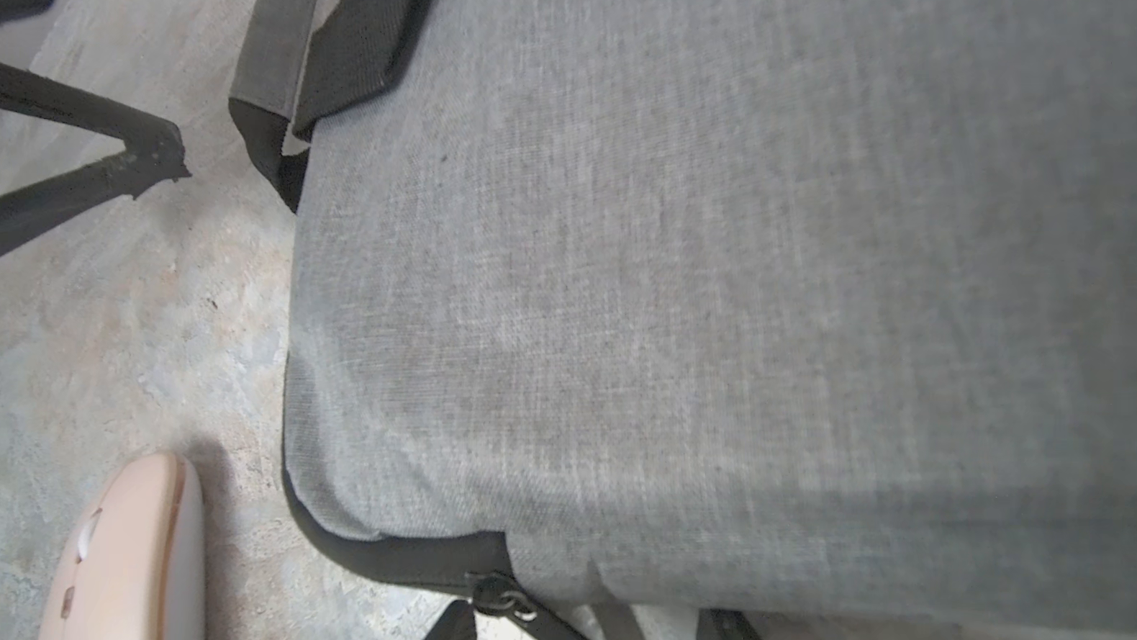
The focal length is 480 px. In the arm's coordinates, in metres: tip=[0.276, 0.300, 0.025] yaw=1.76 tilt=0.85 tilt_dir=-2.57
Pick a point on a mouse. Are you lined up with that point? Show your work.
Mouse: pixel (118, 612)
Spot straight below the gripper: (597, 604)
Error right in the image ≈ -0.146 m
Error up in the image ≈ -0.012 m
Image right, in the arm's axes = (cos(yaw), sin(yaw)) = (cos(1.76), sin(1.76)) = (-0.188, 0.982)
Image up, in the arm's axes = (-sin(yaw), cos(yaw)) = (-0.982, -0.188)
Move = error right × image right + error up × image up = -0.146 × (-0.188, 0.982) + (-0.012) × (-0.982, -0.188) = (0.039, -0.141) m
Goal = tip + move = (0.276, 0.300) + (0.039, -0.141) = (0.315, 0.159) m
Distance to move = √(0.039² + (-0.141)²) = 0.146 m
Lined up (within 0.02 m)? 0.146 ≥ 0.02, so no
